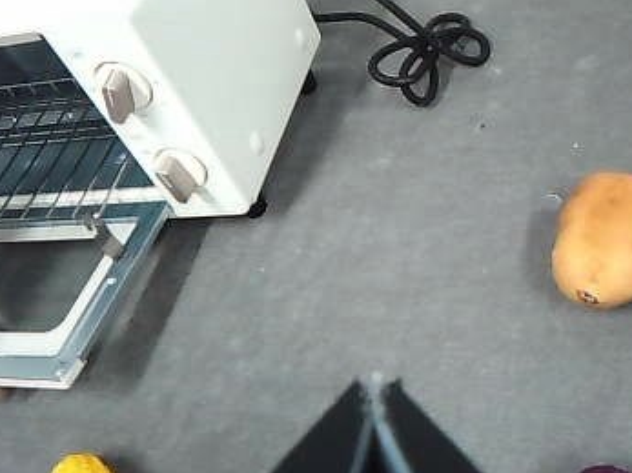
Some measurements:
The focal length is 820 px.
Prompt: Quick check: how far is point 184,37 from point 620,415 in centimeters?
Response: 35.1 cm.

Prompt: Quick check: how far is point 224,13 from point 175,230 in centimeters?
Response: 18.6 cm.

Prompt: Quick check: how far is point 142,77 from point 144,131 in centimeters?
Response: 5.0 cm.

Prompt: Tell me the distance between the camera and point 108,450. I need it in centimeters.
Response: 55.3 cm.

Prompt: depth from camera for point 224,13
I need it in centimeters.
Response: 58.0 cm.

Prompt: Compute the depth of point 144,131 in camera coordinates. I need it in centimeters.
Response: 56.3 cm.

Prompt: How much more depth does point 175,230 have than point 142,77 in centimeters?
Response: 15.3 cm.

